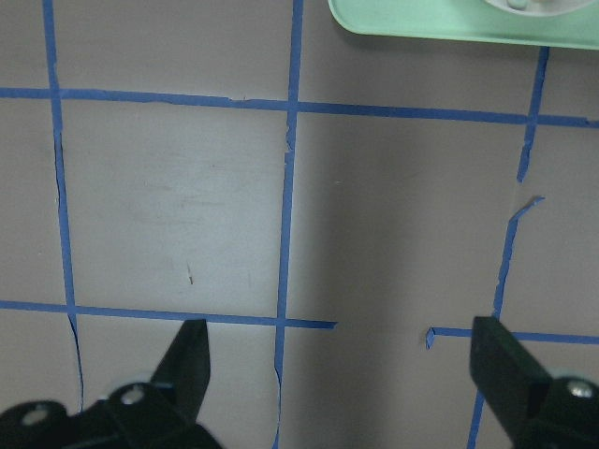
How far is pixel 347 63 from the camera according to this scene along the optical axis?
41.9cm

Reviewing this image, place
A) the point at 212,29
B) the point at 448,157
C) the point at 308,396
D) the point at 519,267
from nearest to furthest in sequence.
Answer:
the point at 212,29, the point at 448,157, the point at 519,267, the point at 308,396

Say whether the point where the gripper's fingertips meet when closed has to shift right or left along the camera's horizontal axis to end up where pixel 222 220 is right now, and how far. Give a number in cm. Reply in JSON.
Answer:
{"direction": "left", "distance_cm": 10.1}

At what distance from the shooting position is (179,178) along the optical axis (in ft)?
1.471

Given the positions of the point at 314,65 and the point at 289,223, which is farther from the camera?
the point at 289,223

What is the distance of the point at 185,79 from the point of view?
42.5cm

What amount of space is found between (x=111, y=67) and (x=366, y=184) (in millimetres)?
275

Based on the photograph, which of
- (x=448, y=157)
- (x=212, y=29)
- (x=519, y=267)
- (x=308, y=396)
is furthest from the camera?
(x=308, y=396)

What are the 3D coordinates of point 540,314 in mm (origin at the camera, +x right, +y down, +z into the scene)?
(258, 102, 483)

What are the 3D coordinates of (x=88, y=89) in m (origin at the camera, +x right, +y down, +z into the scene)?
(-0.215, -0.131, 0.429)

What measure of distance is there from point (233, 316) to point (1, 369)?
288 millimetres

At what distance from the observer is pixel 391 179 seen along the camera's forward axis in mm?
447

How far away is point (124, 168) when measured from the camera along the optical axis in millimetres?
447

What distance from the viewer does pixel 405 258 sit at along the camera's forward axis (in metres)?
0.469

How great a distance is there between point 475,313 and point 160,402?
1.472 ft

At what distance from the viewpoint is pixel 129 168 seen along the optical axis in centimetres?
44.7

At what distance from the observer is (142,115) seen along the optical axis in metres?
0.434

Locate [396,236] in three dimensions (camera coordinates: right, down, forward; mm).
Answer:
(94, 14, 463)

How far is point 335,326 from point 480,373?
0.363m

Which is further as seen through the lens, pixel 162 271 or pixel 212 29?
pixel 162 271

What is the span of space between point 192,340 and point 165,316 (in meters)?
0.393

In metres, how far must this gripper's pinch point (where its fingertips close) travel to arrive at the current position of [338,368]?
0.370

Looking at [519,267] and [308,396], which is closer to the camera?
[519,267]

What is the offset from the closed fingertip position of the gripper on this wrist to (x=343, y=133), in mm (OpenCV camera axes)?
(24, -128, 277)

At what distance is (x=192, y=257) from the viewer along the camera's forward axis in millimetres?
471

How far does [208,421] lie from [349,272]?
0.254 meters

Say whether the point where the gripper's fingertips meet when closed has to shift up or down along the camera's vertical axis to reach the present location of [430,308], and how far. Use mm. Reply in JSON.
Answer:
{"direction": "down", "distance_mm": 56}
